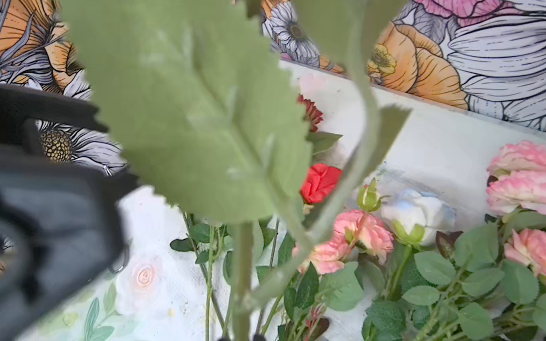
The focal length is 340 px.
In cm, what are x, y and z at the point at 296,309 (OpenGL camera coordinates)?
(2.4, -14.8, -39.6)

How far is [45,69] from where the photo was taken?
0.514m

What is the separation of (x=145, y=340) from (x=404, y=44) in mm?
541

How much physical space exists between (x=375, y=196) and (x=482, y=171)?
15.1 centimetres

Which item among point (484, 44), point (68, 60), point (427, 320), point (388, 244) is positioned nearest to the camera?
point (427, 320)

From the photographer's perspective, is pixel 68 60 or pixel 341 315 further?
pixel 68 60

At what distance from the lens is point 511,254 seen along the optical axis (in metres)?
0.341

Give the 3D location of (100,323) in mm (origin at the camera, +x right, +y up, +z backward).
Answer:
(-272, -223, -509)

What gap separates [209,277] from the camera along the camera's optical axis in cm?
48.4

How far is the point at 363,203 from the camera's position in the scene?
0.410 meters

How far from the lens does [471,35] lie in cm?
43.0

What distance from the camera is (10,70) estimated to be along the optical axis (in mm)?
479

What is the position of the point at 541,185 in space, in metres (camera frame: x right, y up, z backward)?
(0.256, -0.012, -0.354)

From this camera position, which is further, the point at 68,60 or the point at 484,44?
the point at 68,60

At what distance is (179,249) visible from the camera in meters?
0.528

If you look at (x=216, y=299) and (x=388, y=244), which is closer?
(x=388, y=244)

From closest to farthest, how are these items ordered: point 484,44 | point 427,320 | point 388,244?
1. point 427,320
2. point 388,244
3. point 484,44

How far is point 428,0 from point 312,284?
0.349m

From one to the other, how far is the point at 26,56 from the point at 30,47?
0.015 metres

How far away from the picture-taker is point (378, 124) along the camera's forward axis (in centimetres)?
7.1

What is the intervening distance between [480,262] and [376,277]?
0.102 meters

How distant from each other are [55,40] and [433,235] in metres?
0.603

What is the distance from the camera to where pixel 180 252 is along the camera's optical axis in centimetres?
52.9
